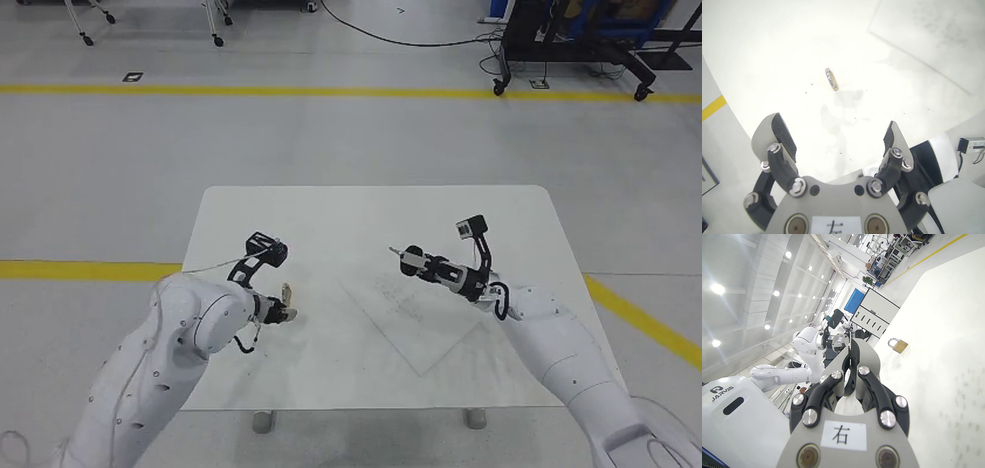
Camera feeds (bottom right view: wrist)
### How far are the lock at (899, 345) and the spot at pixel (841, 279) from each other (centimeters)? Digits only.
689.6

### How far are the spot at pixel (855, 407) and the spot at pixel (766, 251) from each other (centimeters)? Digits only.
403.6

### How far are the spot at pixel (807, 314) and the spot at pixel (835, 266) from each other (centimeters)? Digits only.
303.2

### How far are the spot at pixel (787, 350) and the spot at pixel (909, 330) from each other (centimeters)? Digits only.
605.2

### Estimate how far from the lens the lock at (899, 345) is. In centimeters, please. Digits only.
36.4

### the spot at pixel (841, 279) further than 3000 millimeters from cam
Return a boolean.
true

